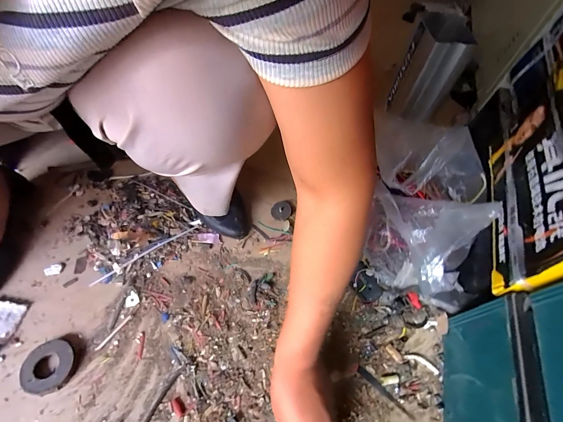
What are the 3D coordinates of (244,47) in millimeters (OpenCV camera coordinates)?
(-20, -90, 153)

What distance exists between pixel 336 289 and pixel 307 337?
71 millimetres

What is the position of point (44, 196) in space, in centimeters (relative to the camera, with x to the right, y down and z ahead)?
(-47.0, -2.8, 55.2)

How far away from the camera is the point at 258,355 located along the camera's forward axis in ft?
1.367

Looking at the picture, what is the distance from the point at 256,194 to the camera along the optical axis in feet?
1.848

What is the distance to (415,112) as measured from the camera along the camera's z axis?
581 millimetres

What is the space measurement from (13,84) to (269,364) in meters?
0.413

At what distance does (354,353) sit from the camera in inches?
16.74

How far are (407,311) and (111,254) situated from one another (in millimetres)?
507

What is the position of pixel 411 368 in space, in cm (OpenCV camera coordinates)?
(19.4, 23.6, 41.7)

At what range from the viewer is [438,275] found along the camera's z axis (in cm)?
32.5

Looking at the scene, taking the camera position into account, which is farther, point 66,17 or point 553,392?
point 553,392

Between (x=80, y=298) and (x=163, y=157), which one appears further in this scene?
(x=80, y=298)

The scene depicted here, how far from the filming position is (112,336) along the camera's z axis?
0.421 metres

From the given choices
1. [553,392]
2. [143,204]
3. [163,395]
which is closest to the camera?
[553,392]

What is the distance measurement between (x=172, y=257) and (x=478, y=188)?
0.559 metres

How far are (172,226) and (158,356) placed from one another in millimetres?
209

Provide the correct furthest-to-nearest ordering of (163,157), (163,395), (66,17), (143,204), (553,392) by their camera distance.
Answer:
1. (143,204)
2. (163,395)
3. (553,392)
4. (163,157)
5. (66,17)

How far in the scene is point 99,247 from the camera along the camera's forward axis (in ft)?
1.578

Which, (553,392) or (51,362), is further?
(51,362)

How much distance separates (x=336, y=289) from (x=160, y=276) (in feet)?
1.066

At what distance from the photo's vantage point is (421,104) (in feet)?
1.886

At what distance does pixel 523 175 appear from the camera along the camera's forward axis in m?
0.389
